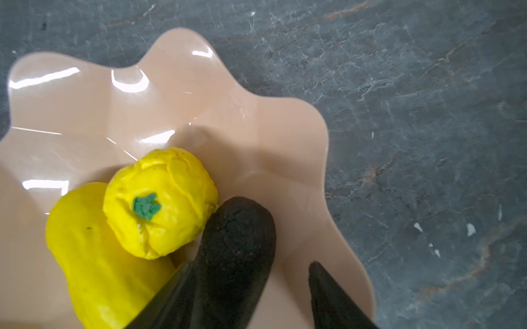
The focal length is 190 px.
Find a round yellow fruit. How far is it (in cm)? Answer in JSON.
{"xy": [162, 193], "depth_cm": 9.9}
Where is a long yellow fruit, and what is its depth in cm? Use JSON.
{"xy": [114, 281], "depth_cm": 10.1}
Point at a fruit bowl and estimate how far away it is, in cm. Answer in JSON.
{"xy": [92, 114], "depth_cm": 13.2}
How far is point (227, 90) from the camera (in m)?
0.127
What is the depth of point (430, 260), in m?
0.158
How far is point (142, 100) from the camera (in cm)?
13.5
